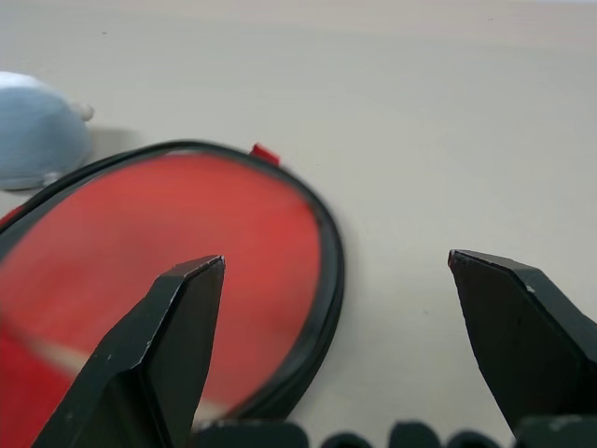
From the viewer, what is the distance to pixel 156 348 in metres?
0.061

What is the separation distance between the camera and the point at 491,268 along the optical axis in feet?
0.273

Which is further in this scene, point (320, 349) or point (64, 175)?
point (64, 175)

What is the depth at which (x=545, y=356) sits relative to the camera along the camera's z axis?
65 millimetres

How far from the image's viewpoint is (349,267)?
0.651 feet

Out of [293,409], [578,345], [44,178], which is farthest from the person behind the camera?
[44,178]

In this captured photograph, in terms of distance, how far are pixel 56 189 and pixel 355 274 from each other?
0.626ft

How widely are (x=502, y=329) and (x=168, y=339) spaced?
0.223 feet

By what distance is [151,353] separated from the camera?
60 millimetres

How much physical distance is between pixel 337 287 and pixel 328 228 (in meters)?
0.039

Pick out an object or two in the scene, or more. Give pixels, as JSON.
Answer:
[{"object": "window", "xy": [177, 243]}]

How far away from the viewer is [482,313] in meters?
0.086

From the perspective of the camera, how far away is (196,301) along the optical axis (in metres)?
0.080

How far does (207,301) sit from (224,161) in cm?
14.3

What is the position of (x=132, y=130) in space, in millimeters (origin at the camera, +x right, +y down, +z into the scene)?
(-127, -74, 288)

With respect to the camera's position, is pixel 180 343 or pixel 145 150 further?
pixel 145 150

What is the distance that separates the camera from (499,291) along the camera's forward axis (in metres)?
0.079

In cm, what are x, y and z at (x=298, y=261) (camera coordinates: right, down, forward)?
(0.3, 1.9, 18.8)
